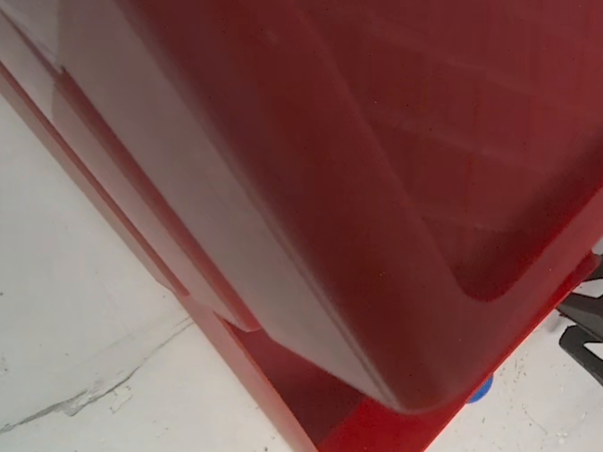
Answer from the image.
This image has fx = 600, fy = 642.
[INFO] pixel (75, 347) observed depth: 27.8 centimetres
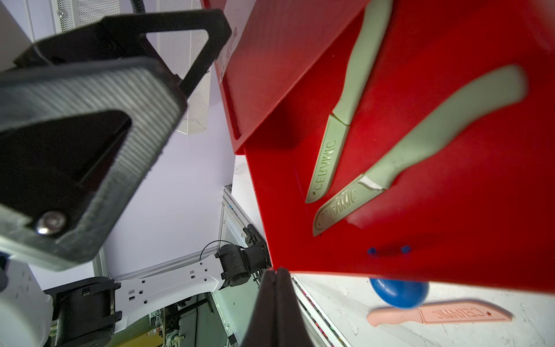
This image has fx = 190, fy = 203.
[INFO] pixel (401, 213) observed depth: 15.5 centimetres
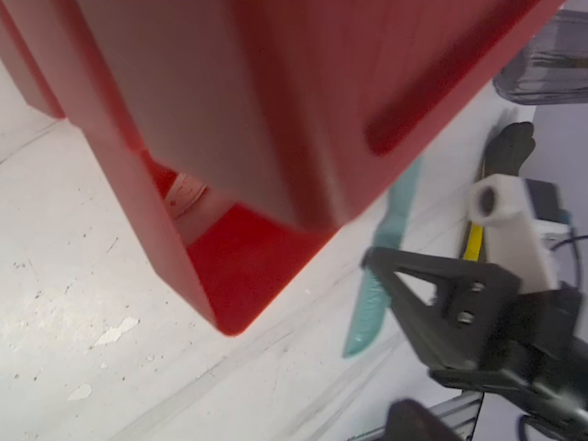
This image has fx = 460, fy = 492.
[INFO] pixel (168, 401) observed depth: 38.0 centimetres
